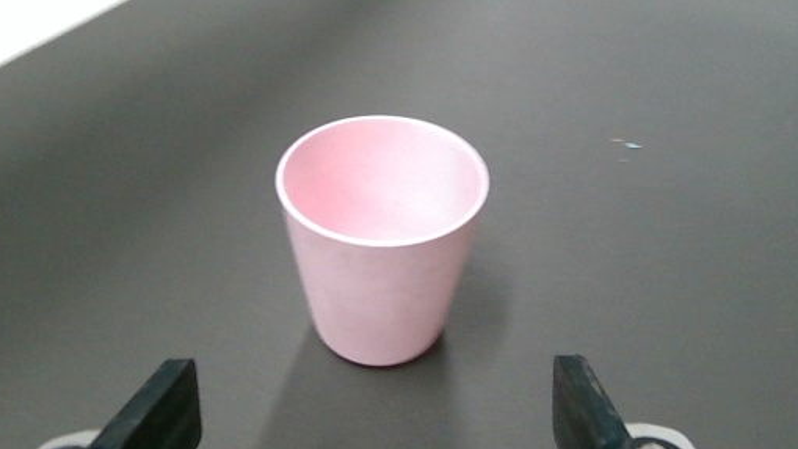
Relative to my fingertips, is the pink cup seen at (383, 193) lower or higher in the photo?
higher

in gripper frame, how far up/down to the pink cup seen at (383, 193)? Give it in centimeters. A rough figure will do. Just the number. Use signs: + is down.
-4

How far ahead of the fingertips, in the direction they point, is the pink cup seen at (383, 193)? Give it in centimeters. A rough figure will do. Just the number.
10

